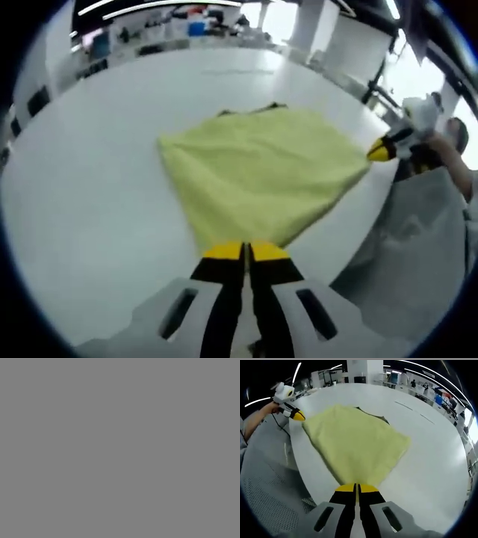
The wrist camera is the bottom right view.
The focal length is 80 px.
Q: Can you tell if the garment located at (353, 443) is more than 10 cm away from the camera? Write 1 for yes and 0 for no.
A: 1
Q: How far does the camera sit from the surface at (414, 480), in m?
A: 0.13 m.
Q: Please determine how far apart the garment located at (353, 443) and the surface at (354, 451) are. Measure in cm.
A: Looks like 2 cm.
